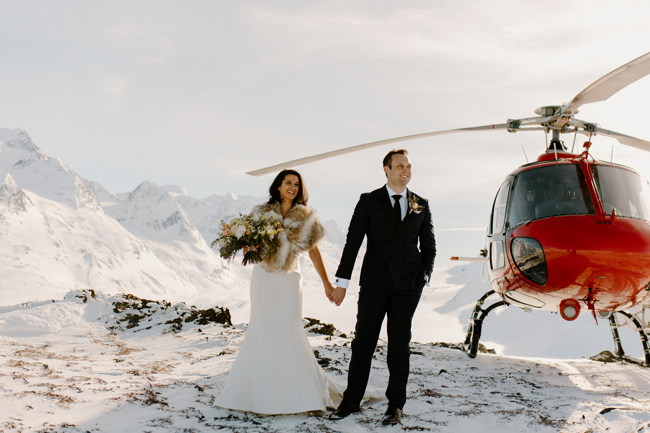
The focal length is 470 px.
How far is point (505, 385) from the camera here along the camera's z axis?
19.8 ft

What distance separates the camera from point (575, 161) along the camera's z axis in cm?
594

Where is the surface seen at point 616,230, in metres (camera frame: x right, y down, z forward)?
(3.26, 0.16, 5.16)

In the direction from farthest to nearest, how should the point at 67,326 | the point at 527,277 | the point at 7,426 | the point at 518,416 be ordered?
the point at 67,326, the point at 527,277, the point at 518,416, the point at 7,426

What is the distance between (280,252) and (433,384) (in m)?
2.68

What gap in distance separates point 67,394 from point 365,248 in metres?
3.45

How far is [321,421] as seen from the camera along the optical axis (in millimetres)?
4246

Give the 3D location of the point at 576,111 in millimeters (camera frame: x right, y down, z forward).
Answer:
(3501, -1463, 6398)

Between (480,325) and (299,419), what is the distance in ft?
15.9

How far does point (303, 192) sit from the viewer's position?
17.0 feet

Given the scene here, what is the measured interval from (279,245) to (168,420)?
5.93 feet

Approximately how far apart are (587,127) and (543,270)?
8.65 ft

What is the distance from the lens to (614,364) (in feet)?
26.5

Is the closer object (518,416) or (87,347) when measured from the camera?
(518,416)

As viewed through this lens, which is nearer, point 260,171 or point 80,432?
point 80,432

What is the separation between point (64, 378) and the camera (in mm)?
5732

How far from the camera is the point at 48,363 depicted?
265 inches

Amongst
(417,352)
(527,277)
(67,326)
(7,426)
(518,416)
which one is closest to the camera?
(7,426)

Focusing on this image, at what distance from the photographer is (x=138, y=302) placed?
1256 centimetres

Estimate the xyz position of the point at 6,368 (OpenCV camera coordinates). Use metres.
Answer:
(-3.94, 1.88, 6.05)

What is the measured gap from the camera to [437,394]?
5.33 metres

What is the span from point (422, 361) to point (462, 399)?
200 centimetres

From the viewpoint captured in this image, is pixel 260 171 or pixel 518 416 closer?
pixel 518 416
